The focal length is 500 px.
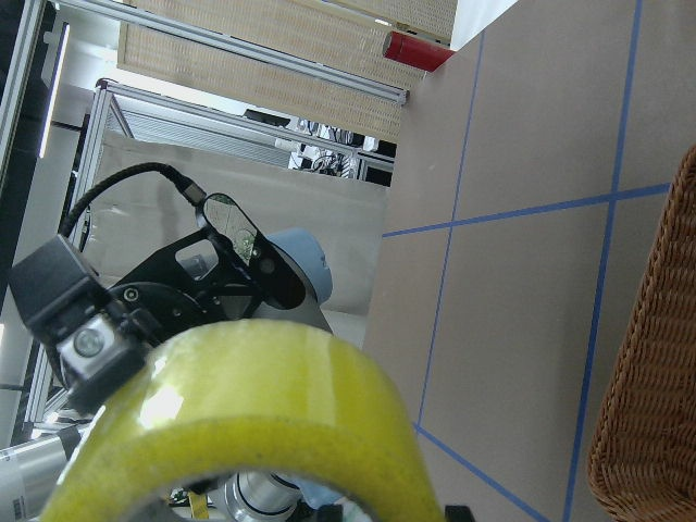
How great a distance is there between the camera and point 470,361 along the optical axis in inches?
33.13

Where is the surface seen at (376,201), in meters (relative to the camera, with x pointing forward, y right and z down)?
(1.924, 0.110, -0.221)

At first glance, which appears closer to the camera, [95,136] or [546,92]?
[546,92]

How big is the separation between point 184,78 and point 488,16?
99.7cm

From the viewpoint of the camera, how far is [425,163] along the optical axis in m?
1.171

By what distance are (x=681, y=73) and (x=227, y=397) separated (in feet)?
2.018

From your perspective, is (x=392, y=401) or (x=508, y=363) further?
(x=508, y=363)

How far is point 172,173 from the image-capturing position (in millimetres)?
315

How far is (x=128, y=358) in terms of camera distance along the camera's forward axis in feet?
0.514

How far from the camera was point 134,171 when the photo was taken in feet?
1.006

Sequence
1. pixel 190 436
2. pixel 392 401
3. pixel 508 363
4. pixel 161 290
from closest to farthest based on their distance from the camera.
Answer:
pixel 190 436 < pixel 392 401 < pixel 161 290 < pixel 508 363

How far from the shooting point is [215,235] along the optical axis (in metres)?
0.303

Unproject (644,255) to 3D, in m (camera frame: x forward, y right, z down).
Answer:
(0.546, 0.323, -0.005)

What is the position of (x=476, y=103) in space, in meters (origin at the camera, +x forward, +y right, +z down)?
(0.979, 0.251, -0.304)

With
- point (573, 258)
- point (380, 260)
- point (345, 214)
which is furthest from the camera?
point (345, 214)

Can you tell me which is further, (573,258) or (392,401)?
(573,258)

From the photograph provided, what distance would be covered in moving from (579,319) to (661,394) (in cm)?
16.7

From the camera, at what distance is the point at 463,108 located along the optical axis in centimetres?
103.4

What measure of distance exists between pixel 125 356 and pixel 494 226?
0.758 m

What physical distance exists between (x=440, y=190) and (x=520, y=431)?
0.538m

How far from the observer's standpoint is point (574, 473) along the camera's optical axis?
585 millimetres

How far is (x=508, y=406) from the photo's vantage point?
2.375ft

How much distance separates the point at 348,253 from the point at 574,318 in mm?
1300
